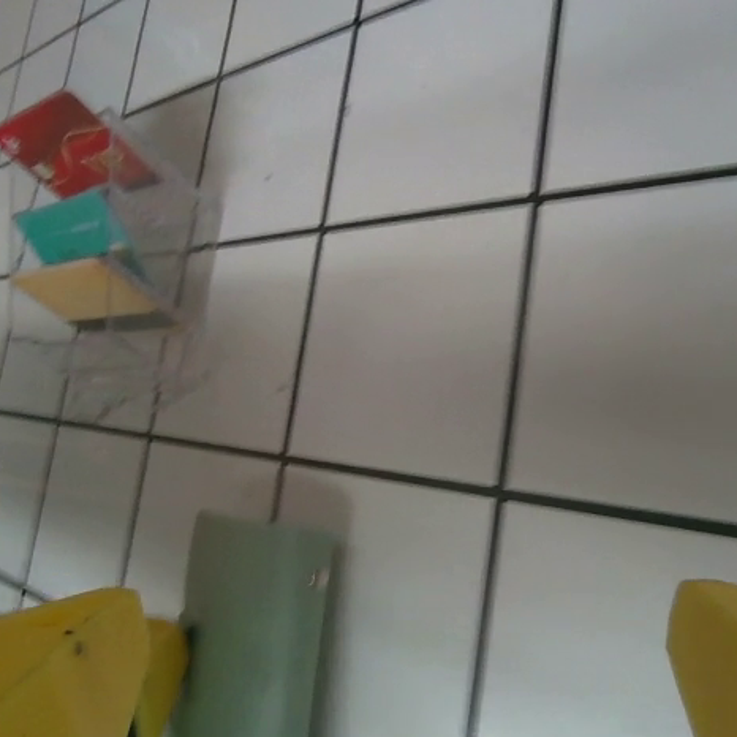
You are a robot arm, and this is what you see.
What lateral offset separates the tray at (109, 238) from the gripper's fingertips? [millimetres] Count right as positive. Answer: -133
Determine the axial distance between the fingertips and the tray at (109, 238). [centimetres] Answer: 21.6
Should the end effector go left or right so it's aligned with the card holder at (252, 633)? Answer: left
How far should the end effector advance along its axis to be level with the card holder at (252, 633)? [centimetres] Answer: 9.0
